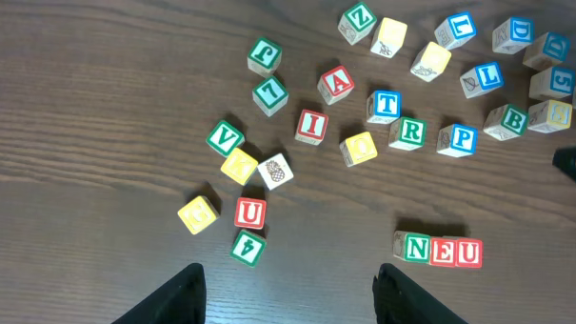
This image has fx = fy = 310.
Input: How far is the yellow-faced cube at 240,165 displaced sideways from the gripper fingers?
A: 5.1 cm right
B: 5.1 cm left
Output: B
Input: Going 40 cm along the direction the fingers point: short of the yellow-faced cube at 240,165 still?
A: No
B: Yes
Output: A
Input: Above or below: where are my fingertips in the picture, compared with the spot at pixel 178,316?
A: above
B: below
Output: A
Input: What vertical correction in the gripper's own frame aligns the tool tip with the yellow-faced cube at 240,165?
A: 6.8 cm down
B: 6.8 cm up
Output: A
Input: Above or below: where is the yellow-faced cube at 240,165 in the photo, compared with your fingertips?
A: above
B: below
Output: A
